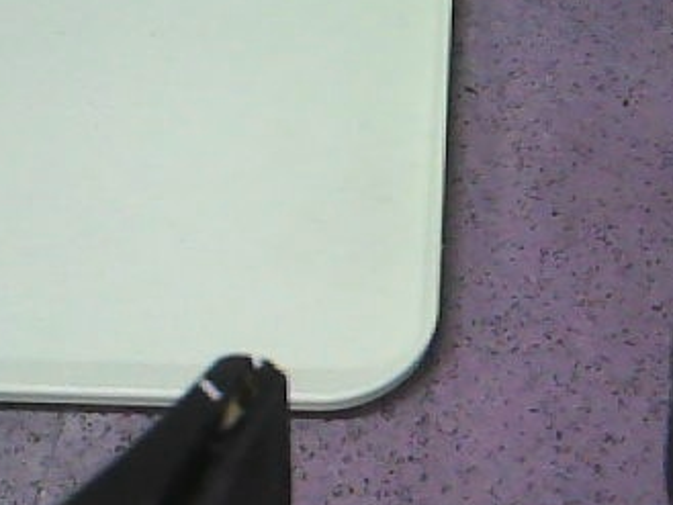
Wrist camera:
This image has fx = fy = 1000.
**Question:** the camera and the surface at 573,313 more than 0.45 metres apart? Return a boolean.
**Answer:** False

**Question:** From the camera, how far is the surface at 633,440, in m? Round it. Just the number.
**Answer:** 0.30

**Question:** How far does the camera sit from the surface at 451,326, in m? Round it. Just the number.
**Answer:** 0.33

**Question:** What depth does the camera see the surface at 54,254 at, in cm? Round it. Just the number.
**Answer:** 36

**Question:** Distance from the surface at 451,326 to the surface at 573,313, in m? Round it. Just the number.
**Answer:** 0.04

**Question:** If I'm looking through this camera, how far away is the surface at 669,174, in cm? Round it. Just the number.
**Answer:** 37

